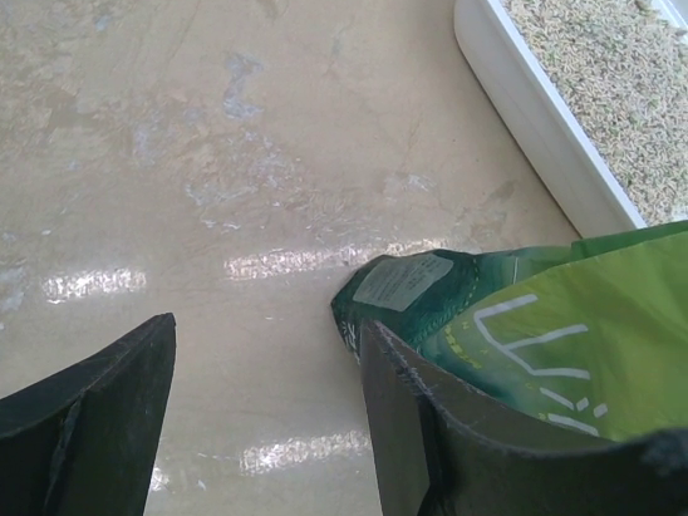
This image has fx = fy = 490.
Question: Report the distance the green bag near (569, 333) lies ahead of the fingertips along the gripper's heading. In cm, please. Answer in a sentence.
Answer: Counting only the direction the gripper points, the green bag is ahead of the jaw tips by 1.3 centimeters.

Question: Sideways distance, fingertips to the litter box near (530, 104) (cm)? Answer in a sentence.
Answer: For the fingers to line up with the litter box, the hand should shift 19.0 centimeters to the right.

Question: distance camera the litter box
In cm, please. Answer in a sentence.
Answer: The range from the camera to the litter box is 37.0 centimeters.

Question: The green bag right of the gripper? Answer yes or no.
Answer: yes

